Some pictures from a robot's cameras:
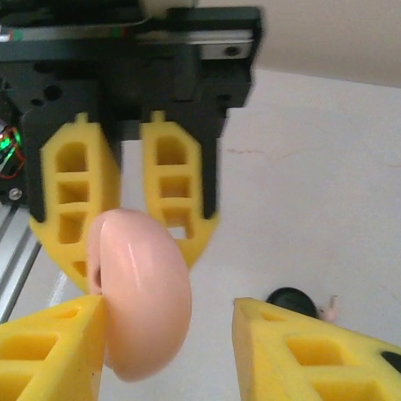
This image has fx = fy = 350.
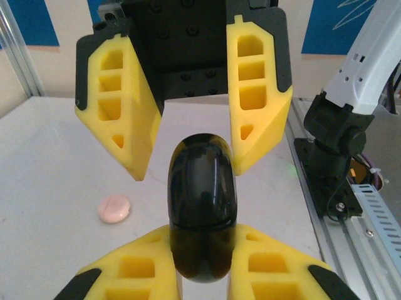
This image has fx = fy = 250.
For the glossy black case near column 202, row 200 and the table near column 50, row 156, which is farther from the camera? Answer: the table
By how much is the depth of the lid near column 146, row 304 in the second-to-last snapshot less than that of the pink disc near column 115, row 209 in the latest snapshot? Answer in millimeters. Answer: 297 millimeters
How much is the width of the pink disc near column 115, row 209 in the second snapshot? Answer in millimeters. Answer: approx. 49 millimeters
